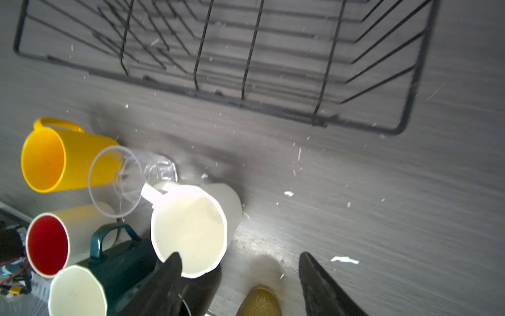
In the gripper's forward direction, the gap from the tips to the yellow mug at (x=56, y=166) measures 6 in.
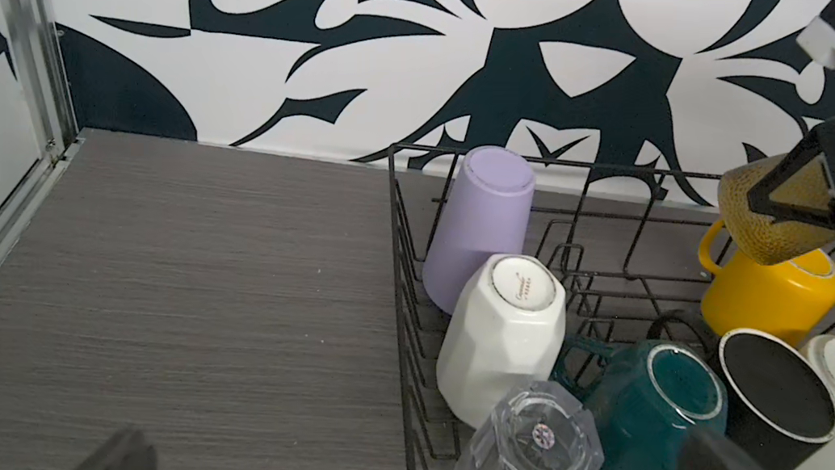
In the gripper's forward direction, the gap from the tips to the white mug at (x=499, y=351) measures 8 in.
